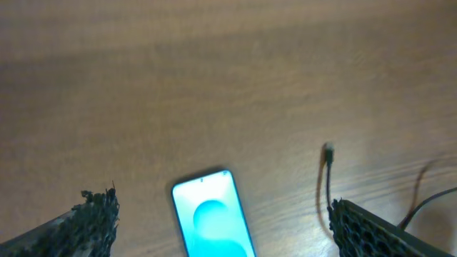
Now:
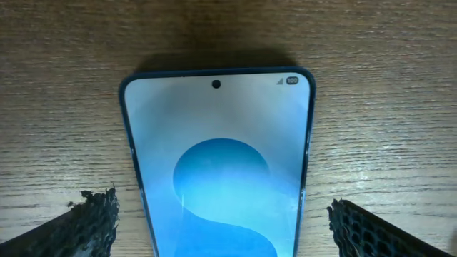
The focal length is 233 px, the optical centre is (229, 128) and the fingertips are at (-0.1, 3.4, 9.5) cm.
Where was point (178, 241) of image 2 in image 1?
[200, 252]
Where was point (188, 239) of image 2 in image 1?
[204, 250]
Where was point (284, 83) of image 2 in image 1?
[223, 175]
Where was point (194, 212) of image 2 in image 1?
[205, 236]
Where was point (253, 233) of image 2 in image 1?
[232, 243]
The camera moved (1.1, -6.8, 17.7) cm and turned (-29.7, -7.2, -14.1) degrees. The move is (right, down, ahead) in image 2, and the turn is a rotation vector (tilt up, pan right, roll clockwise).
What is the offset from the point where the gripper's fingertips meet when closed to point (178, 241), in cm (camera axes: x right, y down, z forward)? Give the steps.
Same point in image 1: (200, 252)
Lens distortion: small
Without the rotation = (200, 252) rotated by (29.7, 7.2, 14.1) degrees = (220, 116)
Disparity in y = 116 - 241 = -125 px
Pixels from centre = 116 - 128 = -12 px
Depth = (focal length * move down - pixels from centre * move ahead) / disparity = (233 * (-6.8) - (-12) * 17.7) / (-125) = (-1584.4 - (-212.4)) / (-125) = -1372 / (-125) = 11.0 cm
Right of the camera = (x - centre x) * depth / focal length = (178 - 229) * 11.0 / 233 = -2.4 cm
Down from the camera = (y - centre y) * depth / focal length = (241 - 128) * 11.0 / 233 = 5.3 cm
From the fingertips = (right, down, depth) - fingertips = (-2.4, 5.3, 11.0) - (-0.1, 3.4, 9.5) = (-2.3, 1.9, 1.5) cm
Between the fingers? no
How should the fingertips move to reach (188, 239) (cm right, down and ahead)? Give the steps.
Same point in image 1: (204, 250)
Lens distortion: small
Without the rotation = (204, 250) rotated by (29.7, 7.2, 14.1) degrees = (223, 115)
Disparity in y = 115 - 239 = -124 px
Pixels from centre = 115 - 128 = -13 px
Depth = (focal length * move down - pixels from centre * move ahead) / disparity = (233 * (-6.8) - (-13) * 17.7) / (-124) = (-1584.4 - (-230.1)) / (-124) = -1354.3 / (-124) = 10.9 cm
Right of the camera = (x - centre x) * depth / focal length = (188 - 229) * 10.9 / 233 = -1.9 cm
Down from the camera = (y - centre y) * depth / focal length = (239 - 128) * 10.9 / 233 = 5.2 cm
From the fingertips = (right, down, depth) - fingertips = (-1.9, 5.2, 10.9) - (-0.1, 3.4, 9.5) = (-1.8, 1.8, 1.4) cm
Between the fingers? no
